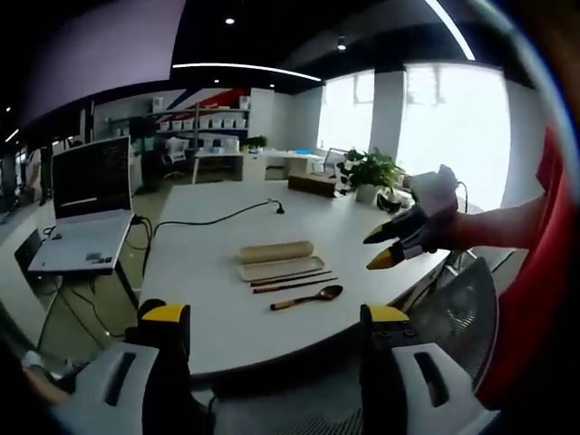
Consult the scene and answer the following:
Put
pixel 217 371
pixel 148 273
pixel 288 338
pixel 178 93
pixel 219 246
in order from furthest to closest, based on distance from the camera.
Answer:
1. pixel 178 93
2. pixel 219 246
3. pixel 148 273
4. pixel 288 338
5. pixel 217 371

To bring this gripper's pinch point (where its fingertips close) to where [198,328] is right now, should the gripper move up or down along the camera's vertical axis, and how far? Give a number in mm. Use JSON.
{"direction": "down", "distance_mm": 171}

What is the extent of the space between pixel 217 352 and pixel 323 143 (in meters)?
5.485

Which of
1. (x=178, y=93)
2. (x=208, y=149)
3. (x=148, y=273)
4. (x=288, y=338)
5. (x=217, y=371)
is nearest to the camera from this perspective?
(x=217, y=371)

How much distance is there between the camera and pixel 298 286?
0.468m

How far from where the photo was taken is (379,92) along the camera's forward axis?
2.816 meters

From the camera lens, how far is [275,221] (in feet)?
2.662

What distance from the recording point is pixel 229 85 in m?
5.057

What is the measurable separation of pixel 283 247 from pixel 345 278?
215 millimetres

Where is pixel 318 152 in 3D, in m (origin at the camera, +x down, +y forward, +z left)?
(-1.895, 5.213, -1.003)

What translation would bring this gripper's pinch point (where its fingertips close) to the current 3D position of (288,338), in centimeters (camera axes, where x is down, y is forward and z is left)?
(18.5, 20.0, -1.3)

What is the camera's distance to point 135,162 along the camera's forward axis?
3.560 metres

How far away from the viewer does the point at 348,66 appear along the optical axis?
11.118 feet

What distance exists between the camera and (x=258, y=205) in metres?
0.967

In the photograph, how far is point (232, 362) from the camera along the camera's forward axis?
0.853 feet

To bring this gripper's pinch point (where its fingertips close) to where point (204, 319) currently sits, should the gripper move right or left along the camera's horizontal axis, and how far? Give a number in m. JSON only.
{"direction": "left", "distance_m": 0.163}

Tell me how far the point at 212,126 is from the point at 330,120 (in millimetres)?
3633

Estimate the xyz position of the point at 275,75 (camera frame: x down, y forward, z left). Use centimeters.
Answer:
(-463.6, 494.7, 24.6)

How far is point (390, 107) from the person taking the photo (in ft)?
8.775

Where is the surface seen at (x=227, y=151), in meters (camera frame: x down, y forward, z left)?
(-1.467, 3.897, 1.239)

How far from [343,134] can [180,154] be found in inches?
182.24

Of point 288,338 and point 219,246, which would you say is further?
point 219,246

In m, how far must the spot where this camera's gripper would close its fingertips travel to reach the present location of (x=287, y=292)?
0.349

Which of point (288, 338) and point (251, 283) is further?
point (251, 283)

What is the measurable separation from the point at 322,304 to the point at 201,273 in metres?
0.320

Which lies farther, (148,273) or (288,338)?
(148,273)

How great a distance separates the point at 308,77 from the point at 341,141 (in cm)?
219.1
